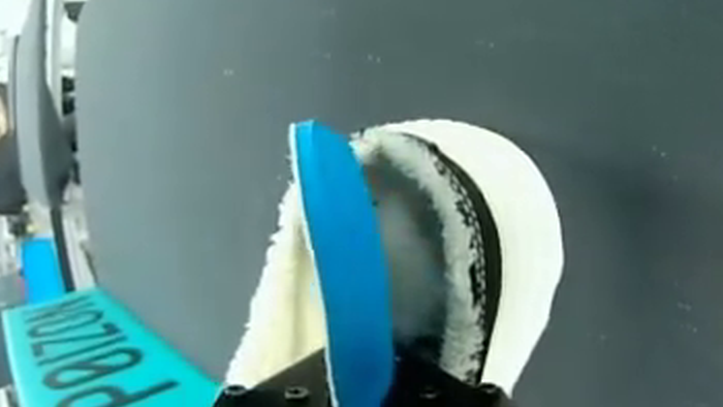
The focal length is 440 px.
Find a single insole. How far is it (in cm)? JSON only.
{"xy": [337, 288], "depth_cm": 8.3}
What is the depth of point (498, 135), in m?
0.131
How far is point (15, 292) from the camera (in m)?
1.338
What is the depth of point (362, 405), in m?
0.087
